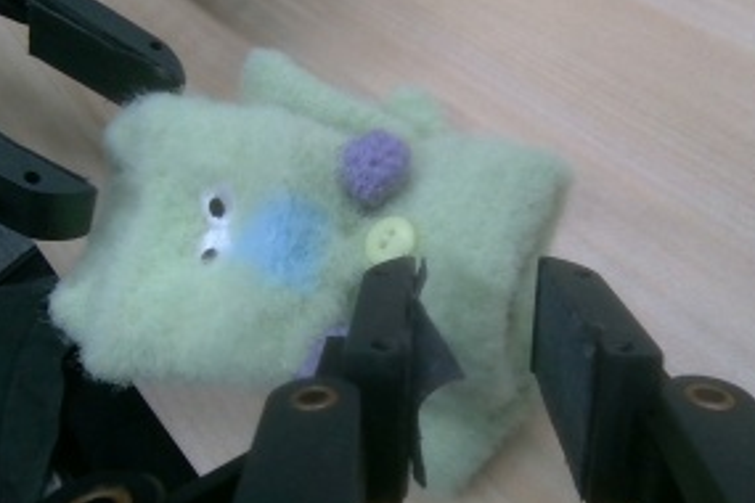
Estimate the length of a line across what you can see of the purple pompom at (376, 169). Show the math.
Real size ≈ 1.2 cm
Edge pixels: (340, 169), (409, 169)
Size in the image = 409 - 340 = 69 px
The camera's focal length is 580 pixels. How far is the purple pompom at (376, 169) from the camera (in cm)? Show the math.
Distance from the camera = focal length · real size / size in the image = 580 · 1.2 / 69 = 10.1 cm
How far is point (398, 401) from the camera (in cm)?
7.0
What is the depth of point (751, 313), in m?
0.136
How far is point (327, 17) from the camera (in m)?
0.210
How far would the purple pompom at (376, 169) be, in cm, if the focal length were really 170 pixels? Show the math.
Distance from the camera = focal length · real size / size in the image = 170 · 1.2 / 69 = 3.0 cm
